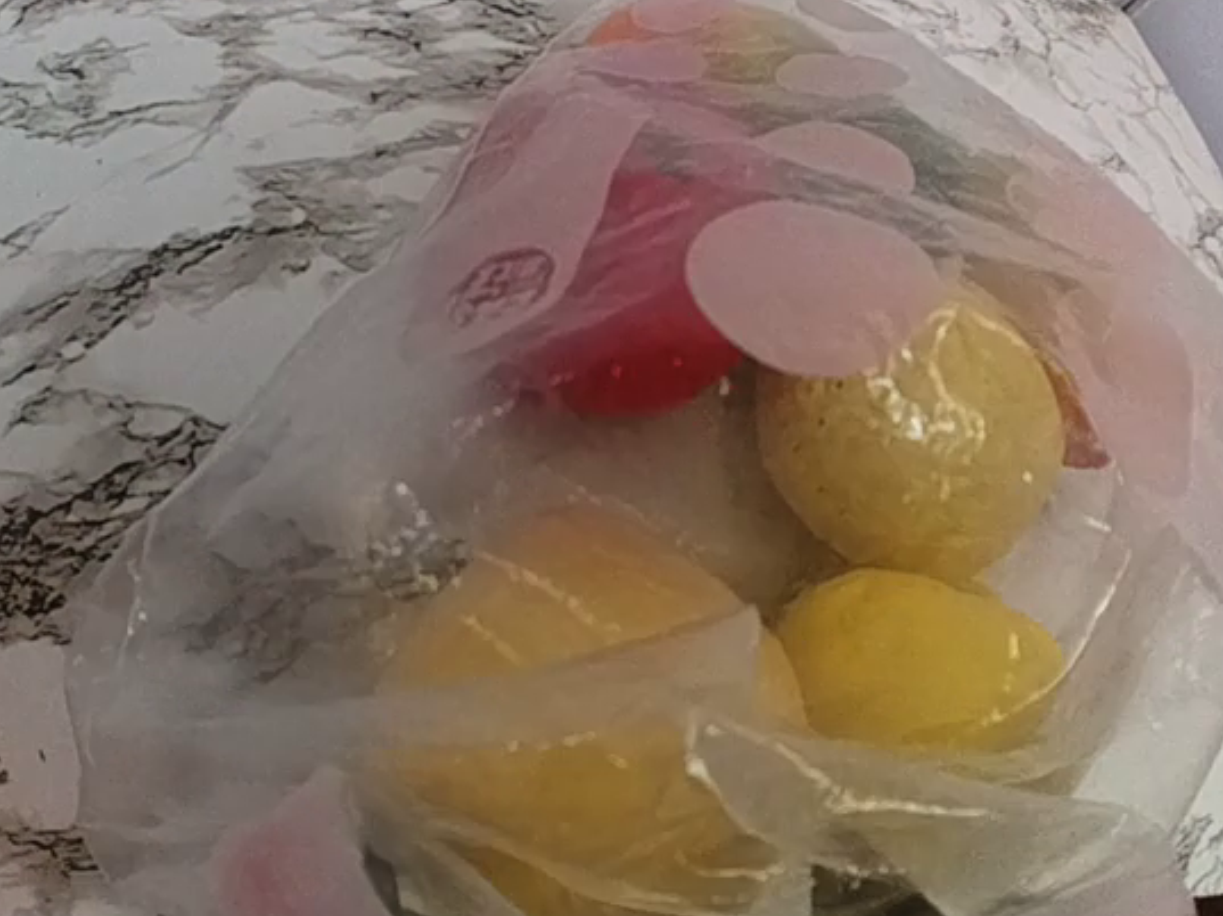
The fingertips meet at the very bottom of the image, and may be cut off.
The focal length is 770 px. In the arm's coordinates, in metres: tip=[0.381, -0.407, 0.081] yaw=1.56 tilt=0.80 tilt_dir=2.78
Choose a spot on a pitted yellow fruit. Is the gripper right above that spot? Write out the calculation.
Pitted yellow fruit: pixel (918, 491)
Going straight down, the gripper lands at: (561, 849)
Error right in the image ≈ 0.077 m
Error up in the image ≈ 0.065 m
Image right, in the arm's axes = (cos(yaw), sin(yaw)) = (cos(1.56), sin(1.56)) = (0.011, 1.000)
Image up, in the arm's axes = (-sin(yaw), cos(yaw)) = (-1.000, 0.011)
Move = error right × image right + error up × image up = 0.077 × (0.011, 1.000) + 0.065 × (-1.000, 0.011) = (-0.064, 0.078) m
Goal = tip + move = (0.381, -0.407) + (-0.064, 0.078) = (0.317, -0.329) m
Distance to move = √((-0.064)² + 0.078²) = 0.101 m
Lined up (within 0.02 m)? 0.101 ≥ 0.02, so no
